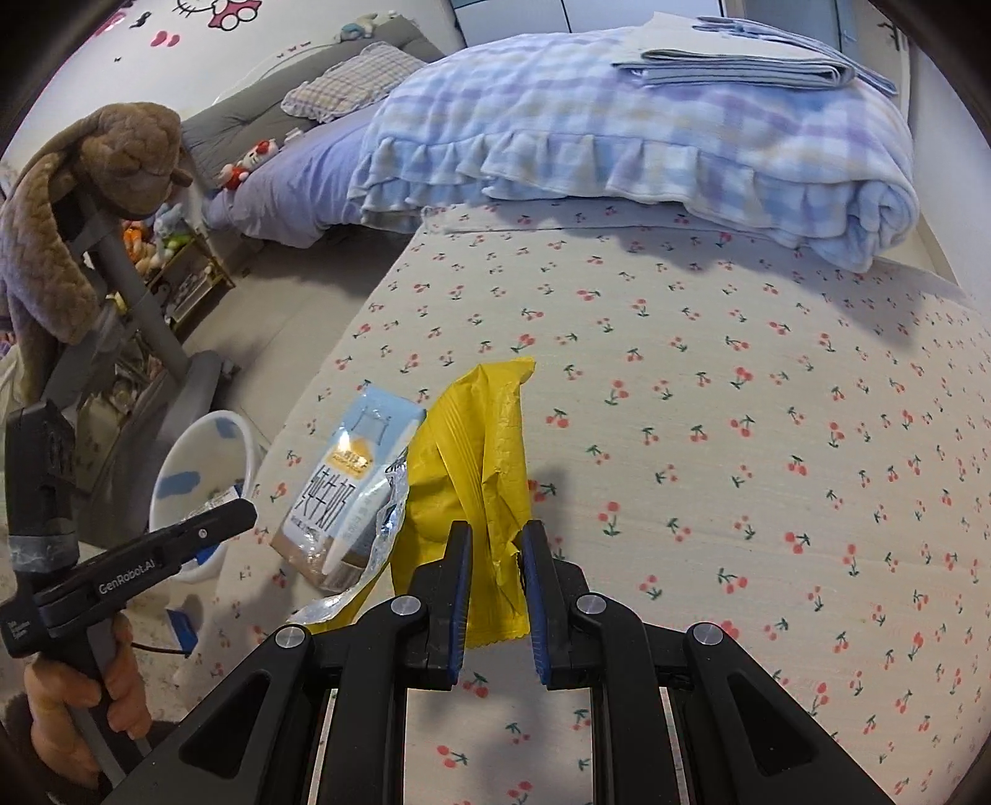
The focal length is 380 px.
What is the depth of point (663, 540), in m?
0.180
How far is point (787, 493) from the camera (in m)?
0.170
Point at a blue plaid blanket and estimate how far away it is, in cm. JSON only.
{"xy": [531, 116], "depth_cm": 27.1}
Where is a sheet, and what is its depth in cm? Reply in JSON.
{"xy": [755, 431], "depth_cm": 19.2}
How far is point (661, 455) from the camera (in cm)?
20.2
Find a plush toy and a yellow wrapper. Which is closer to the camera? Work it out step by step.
Plush toy: pixel (232, 177), depth ≈ 84.6 cm
Yellow wrapper: pixel (466, 462), depth ≈ 13.1 cm
Depths: 13.1 < 84.6
Closer: yellow wrapper
